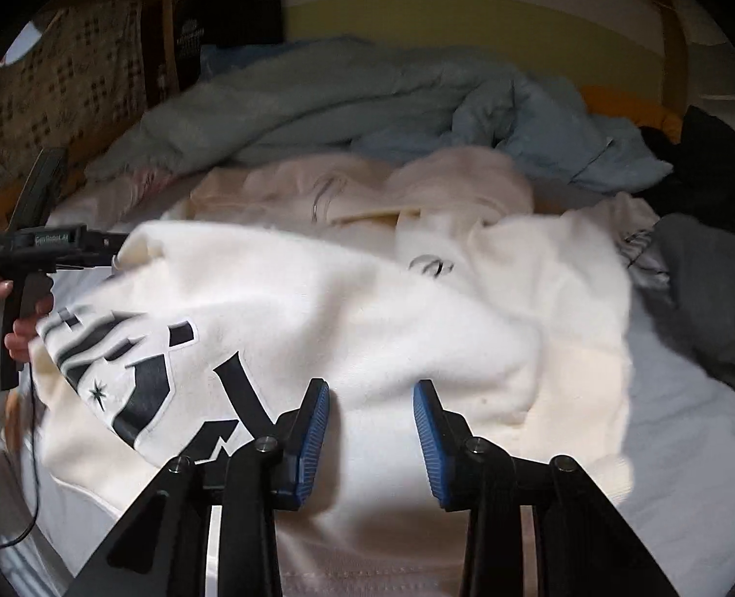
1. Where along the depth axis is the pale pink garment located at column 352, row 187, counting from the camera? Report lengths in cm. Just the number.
37.2
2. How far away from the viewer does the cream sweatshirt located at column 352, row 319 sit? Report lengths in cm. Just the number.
14.9
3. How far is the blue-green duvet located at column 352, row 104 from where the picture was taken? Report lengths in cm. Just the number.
54.6
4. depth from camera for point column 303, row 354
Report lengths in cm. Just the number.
13.9
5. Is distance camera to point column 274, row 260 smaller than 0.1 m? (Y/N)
N.
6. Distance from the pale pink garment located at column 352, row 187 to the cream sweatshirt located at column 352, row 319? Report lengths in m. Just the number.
0.272
